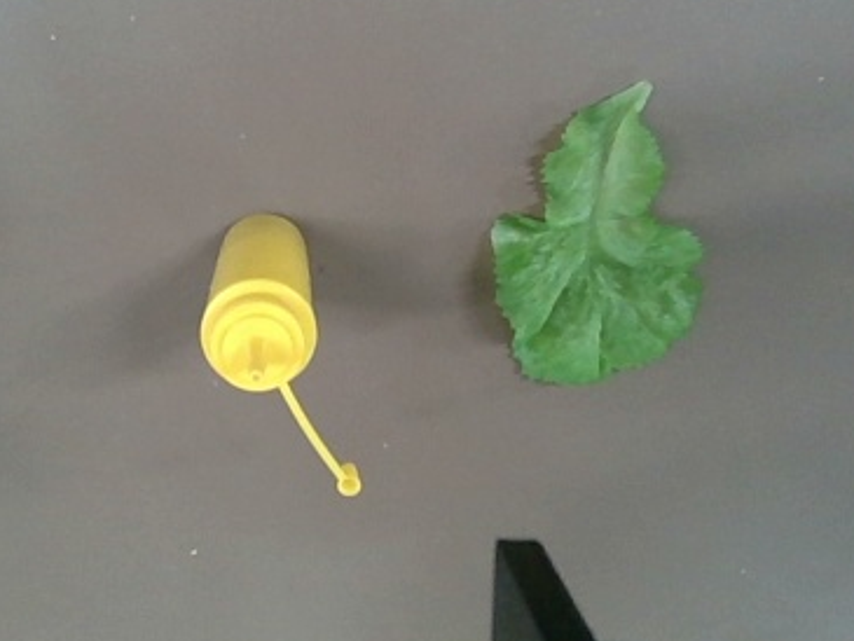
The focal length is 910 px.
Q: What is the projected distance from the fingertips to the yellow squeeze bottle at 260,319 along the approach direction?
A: 19.3cm
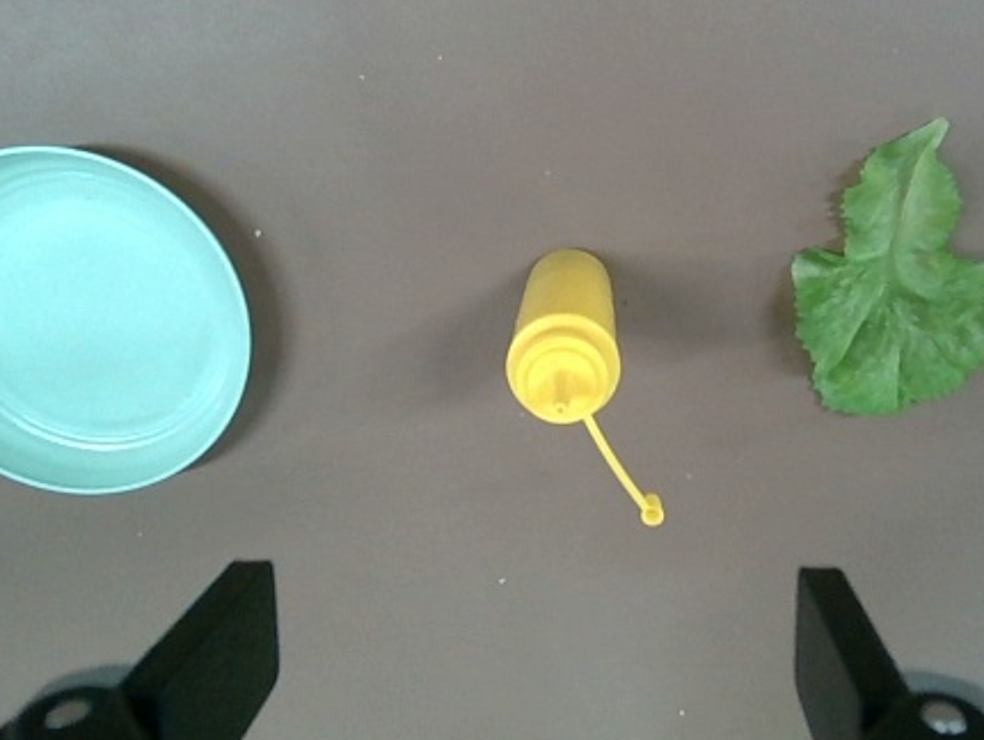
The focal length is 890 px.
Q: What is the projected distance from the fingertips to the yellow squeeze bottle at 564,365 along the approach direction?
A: 19.1cm
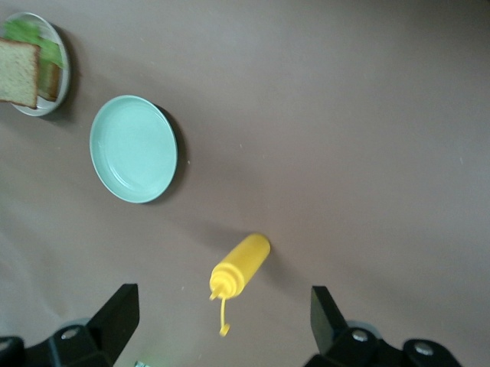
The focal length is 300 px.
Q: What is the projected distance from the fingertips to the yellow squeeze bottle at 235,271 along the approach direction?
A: 21.4cm
